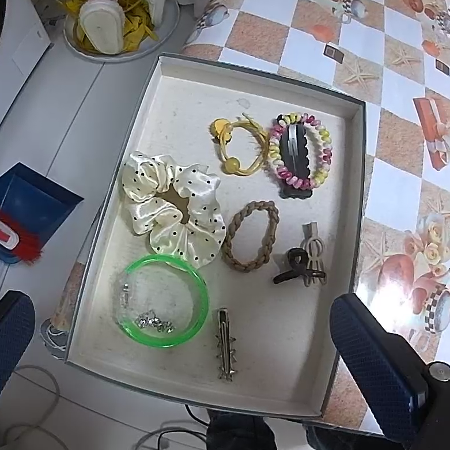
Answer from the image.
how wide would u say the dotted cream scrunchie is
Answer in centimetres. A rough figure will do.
Approximately 8 centimeters
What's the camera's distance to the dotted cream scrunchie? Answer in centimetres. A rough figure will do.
Approximately 28 centimeters
